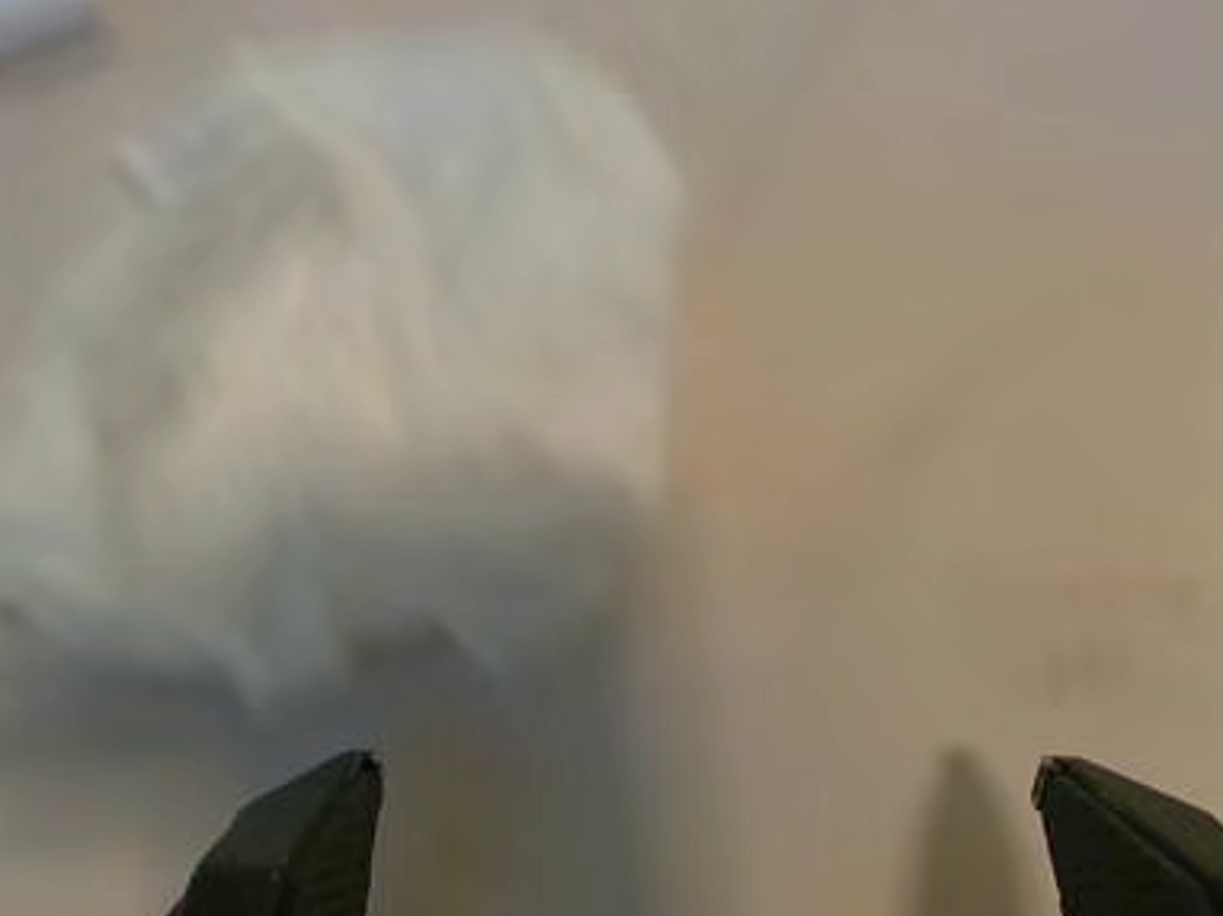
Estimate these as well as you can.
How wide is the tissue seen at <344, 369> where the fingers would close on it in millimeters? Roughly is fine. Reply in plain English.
A gripper closing on the tissue seen at <344, 369> needs an opening of about 62 millimetres.

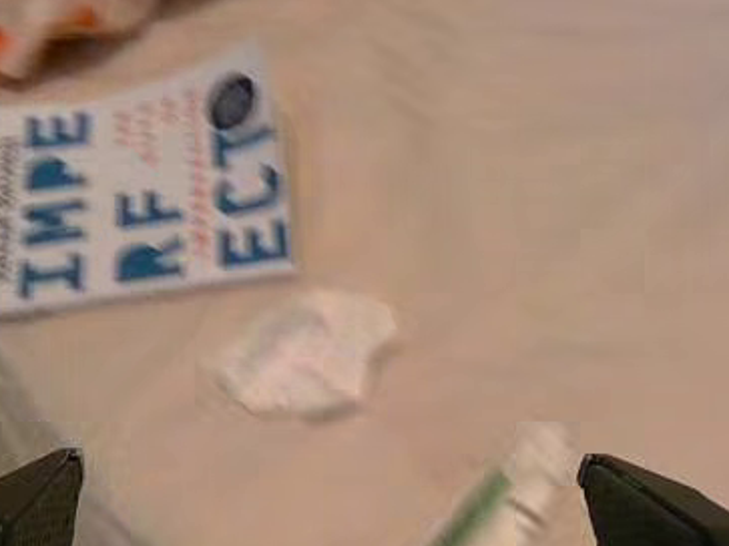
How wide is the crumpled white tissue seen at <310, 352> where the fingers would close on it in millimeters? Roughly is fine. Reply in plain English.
A gripper closing on the crumpled white tissue seen at <310, 352> needs an opening of about 78 millimetres.

